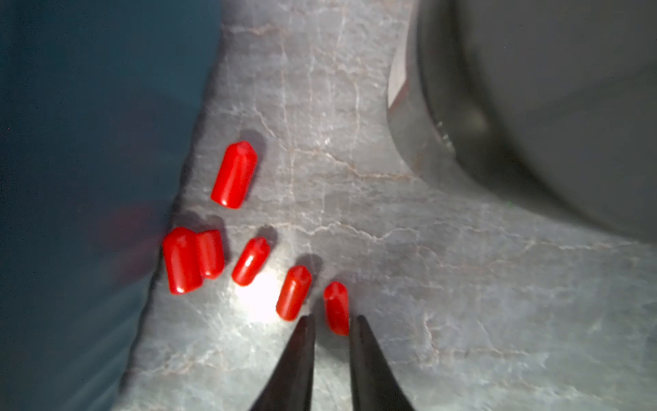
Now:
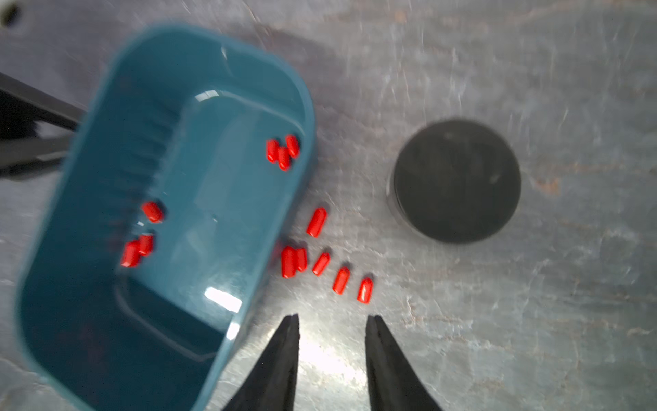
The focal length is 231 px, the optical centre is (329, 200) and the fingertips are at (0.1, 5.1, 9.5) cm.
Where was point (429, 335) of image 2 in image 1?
[464, 379]
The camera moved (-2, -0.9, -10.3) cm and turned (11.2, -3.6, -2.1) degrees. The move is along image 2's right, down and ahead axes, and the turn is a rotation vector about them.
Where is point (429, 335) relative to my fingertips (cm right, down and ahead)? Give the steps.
Match in image 1: (464, 379)
Lens distortion: small
With the camera's turn undone = (464, 379) rotated by (-11.2, 3.6, 2.1) degrees = (507, 484)
Parallax in y = 484 − 335 = 149 px
Pixels from centre = 484 − 200 = 284 px
Depth = (focal length × move down − pixels from centre × move ahead) / parallax = (231 × (-0.9) − 284 × (-10.3)) / 149 = (-207.9 − (-2925.2)) / 149 = 2717.3 / 149 = 18.2 cm
Right of the camera ≈ 8.0 cm
Down from the camera ≈ 9.9 cm
Offset = (right, down, depth) − fingertips = (8.0, 9.9, 18.2) − (0.1, 5.1, 9.5) = (7.9, 4.8, 8.7) cm
Would closing now pinch that exact spot? no
